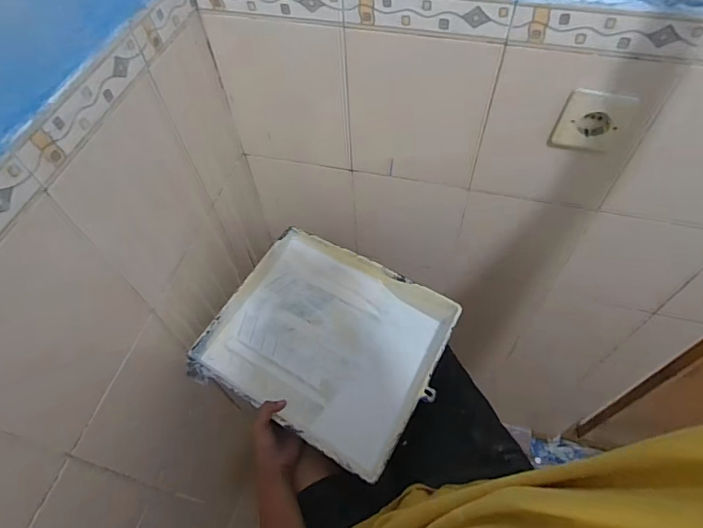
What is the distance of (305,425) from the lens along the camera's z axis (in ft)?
2.21

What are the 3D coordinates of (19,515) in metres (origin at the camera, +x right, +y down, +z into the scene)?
(-0.346, 0.263, 0.473)

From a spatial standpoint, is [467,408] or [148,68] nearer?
[148,68]

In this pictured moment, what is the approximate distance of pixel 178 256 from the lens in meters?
0.67

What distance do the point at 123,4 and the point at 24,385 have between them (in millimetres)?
402

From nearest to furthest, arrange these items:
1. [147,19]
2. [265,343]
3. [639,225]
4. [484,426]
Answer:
[147,19] → [484,426] → [265,343] → [639,225]

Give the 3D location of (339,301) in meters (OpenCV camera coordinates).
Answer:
(-0.020, 0.063, 0.757)

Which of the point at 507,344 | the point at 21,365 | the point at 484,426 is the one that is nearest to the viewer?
the point at 21,365

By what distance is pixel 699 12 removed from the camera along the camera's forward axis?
0.46 metres

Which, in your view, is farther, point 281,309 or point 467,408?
point 281,309

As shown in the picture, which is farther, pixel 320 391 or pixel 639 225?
pixel 639 225

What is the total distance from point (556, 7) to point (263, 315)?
0.58 m

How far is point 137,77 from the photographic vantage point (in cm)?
51.9

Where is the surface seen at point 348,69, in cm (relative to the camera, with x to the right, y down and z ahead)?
(-0.4, -26.8, 62.5)

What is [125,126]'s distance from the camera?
510 mm

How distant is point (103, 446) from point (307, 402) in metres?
0.28

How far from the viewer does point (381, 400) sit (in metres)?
0.71

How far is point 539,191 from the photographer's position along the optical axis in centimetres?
68.4

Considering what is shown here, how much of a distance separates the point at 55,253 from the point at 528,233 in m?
0.71

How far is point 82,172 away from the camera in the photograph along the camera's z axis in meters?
0.46

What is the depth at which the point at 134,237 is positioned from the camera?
557 mm

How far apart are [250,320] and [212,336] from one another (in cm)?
6.5

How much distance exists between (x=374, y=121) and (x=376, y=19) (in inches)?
6.43
